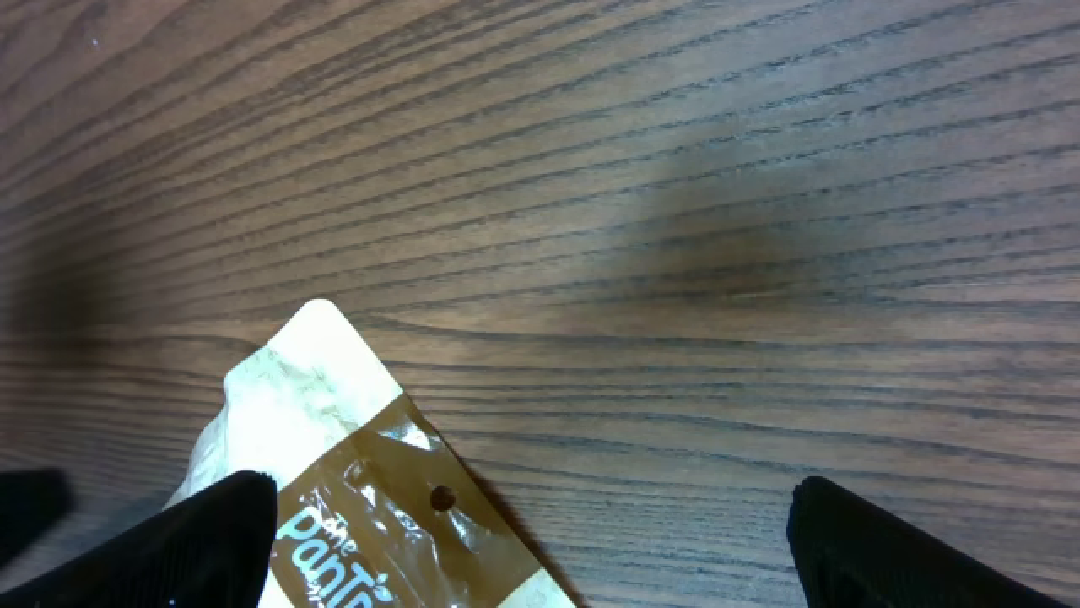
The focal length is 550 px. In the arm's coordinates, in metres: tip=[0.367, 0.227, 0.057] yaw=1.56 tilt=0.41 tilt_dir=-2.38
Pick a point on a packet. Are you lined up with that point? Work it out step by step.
Packet: pixel (395, 537)
Spot straight below the gripper: (602, 394)
Error right in the picture ≈ -0.060 m
Error up in the picture ≈ -0.048 m
Picture right, in the arm's axes = (cos(yaw), sin(yaw)) = (cos(1.56), sin(1.56)) = (0.011, 1.000)
Picture up, in the arm's axes = (-sin(yaw), cos(yaw)) = (-1.000, 0.011)
Move = error right * picture right + error up * picture up = -0.060 * (0.011, 1.000) + (-0.048) * (-1.000, 0.011) = (0.047, -0.061) m
Goal = tip + move = (0.367, 0.227) + (0.047, -0.061) = (0.414, 0.166) m
Distance to move = sqrt(0.047^2 + (-0.061)^2) = 0.077 m
Lined up (within 0.02 m)? 0.077 >= 0.02, so no
